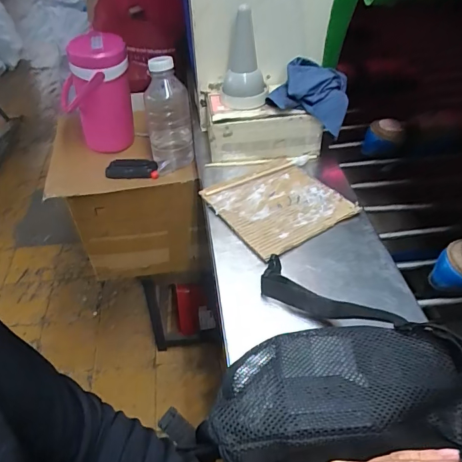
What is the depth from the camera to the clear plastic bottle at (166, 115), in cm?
81.6
